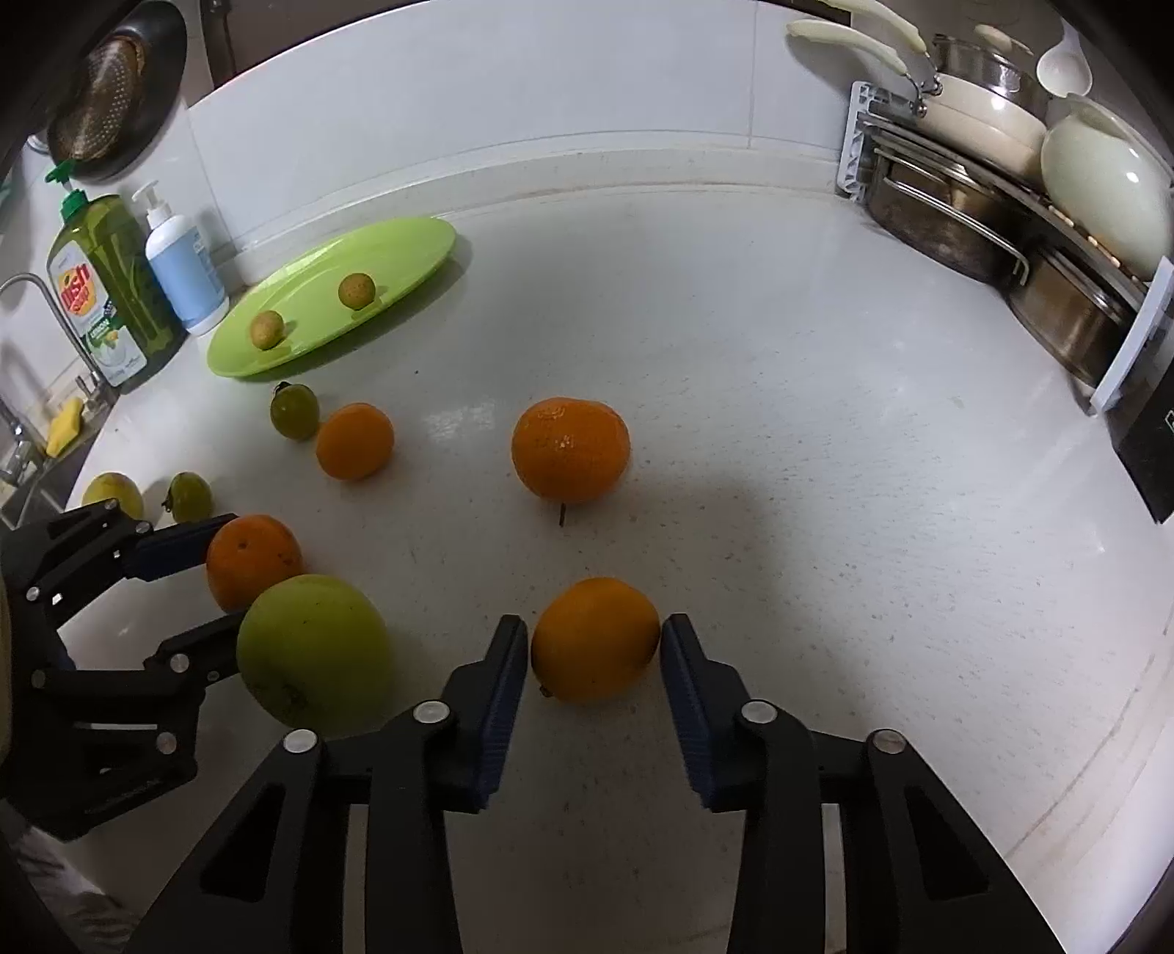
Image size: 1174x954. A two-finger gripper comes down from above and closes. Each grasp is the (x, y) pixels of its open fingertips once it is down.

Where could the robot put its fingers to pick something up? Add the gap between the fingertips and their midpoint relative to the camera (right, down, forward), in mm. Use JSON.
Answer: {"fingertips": [[475, 456], [683, 501]], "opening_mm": 80, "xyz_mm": [-7, -9, 163]}

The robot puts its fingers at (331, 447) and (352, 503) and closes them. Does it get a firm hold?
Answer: Yes

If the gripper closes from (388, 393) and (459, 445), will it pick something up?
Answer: No

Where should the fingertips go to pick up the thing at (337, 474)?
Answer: [[291, 506], [442, 412]]

